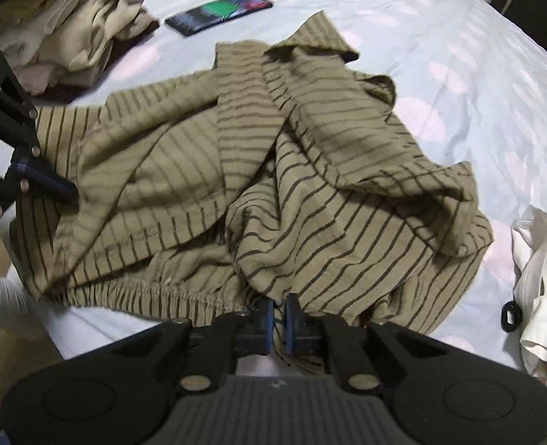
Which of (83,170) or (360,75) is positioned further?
(360,75)

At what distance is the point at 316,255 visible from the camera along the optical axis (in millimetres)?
183

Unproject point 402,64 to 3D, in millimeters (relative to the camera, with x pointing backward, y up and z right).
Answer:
(-341, 233, 185)

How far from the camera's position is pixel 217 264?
198 millimetres

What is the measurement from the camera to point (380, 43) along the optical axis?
1.177ft

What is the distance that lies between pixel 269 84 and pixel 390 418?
255 mm

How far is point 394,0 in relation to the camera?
0.469 meters

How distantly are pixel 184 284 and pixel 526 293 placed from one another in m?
0.316

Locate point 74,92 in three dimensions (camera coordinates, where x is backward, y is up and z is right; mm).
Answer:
(-280, 173, -262)

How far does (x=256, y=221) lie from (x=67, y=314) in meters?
0.176

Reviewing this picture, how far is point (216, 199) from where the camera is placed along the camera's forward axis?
0.677 ft

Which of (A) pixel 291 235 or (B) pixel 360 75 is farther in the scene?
(B) pixel 360 75

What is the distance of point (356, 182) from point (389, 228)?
40mm

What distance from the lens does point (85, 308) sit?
18.6cm

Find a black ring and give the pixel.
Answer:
[509, 317]

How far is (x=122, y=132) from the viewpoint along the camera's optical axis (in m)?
0.195

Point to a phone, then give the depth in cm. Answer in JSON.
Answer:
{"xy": [218, 12], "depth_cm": 35.0}

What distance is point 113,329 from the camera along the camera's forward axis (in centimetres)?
18.2

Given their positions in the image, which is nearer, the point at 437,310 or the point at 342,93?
the point at 437,310
